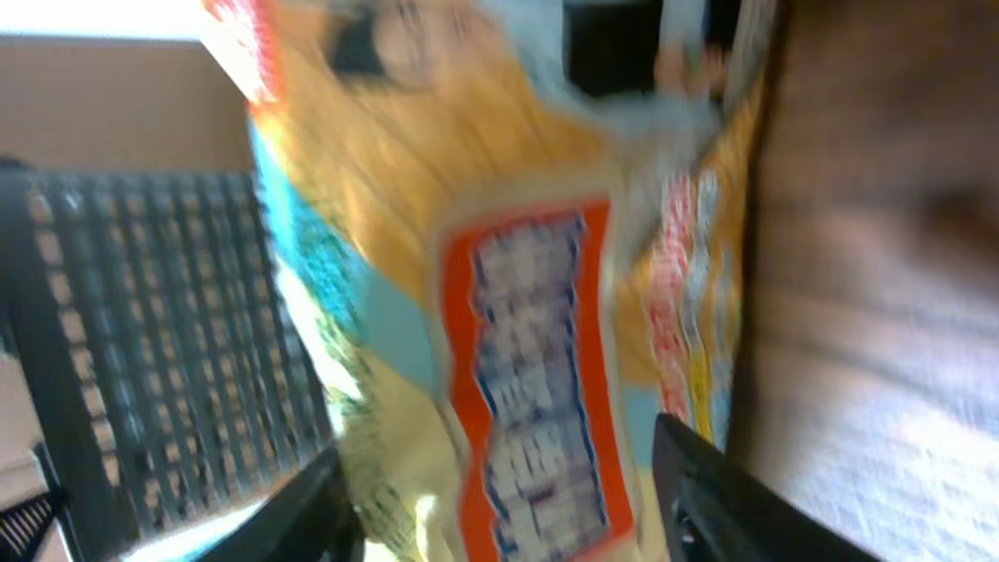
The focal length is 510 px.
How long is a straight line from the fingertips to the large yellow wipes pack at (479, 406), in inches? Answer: 0.5 in
